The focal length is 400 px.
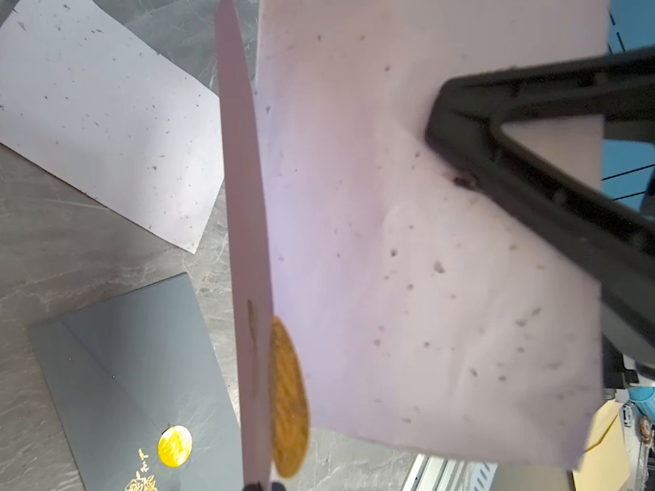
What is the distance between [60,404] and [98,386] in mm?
23

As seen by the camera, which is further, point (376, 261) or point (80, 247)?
point (80, 247)

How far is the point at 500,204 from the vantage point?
10.3 cm

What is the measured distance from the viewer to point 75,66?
0.262 meters

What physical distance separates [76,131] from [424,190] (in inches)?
9.81

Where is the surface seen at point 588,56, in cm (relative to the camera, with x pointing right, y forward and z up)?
(5.8, 10.4, 3.9)

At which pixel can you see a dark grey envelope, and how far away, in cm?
[134, 410], 24.1 cm

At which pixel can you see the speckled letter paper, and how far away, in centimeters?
(418,238), 10.7 centimeters

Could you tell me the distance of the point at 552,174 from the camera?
3.81 inches

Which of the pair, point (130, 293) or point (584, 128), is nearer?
point (584, 128)

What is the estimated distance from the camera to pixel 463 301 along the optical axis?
0.335 feet

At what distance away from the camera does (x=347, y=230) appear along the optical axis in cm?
11.4

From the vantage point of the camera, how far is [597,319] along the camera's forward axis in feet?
0.316

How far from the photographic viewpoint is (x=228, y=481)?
0.276 meters

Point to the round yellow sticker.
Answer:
(288, 398)

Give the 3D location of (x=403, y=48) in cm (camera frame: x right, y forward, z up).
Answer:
(1.9, 11.3, 4.8)

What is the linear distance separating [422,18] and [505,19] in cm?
1.9

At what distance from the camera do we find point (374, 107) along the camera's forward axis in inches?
4.51

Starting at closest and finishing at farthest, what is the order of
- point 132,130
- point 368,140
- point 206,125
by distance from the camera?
point 368,140 → point 132,130 → point 206,125
